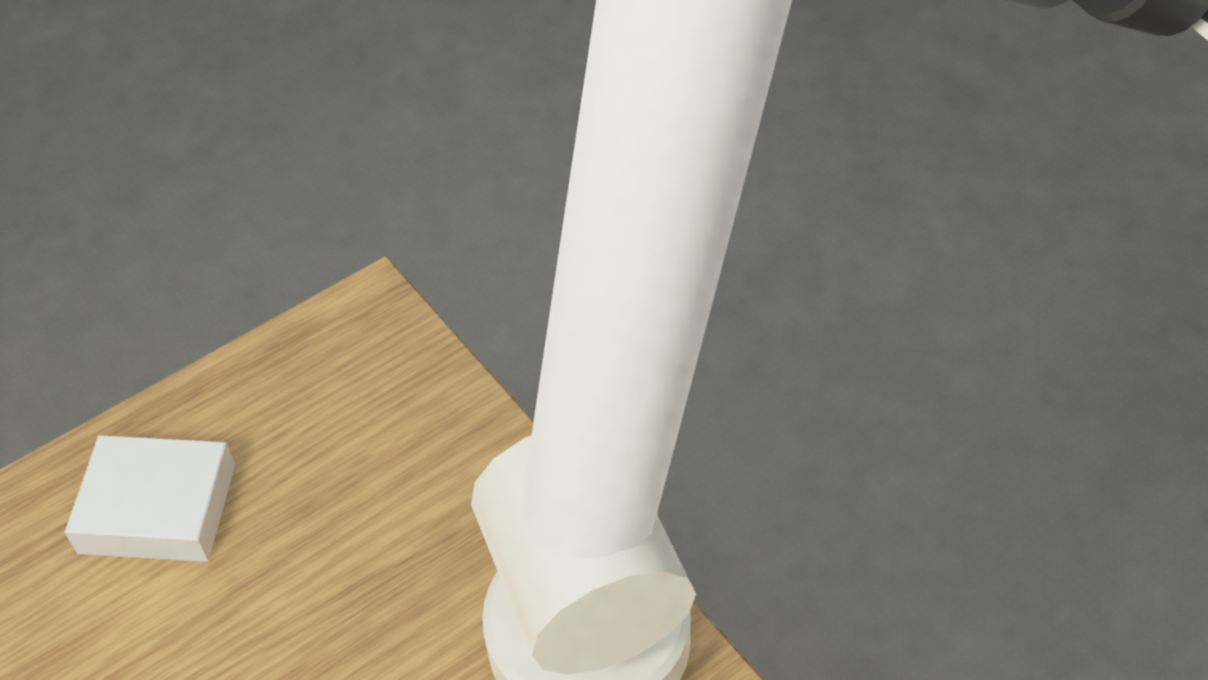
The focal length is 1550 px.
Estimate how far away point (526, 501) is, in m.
0.67
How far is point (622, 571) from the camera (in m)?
0.66
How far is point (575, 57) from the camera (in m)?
2.07
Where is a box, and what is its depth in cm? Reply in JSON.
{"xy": [151, 498], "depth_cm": 81.5}
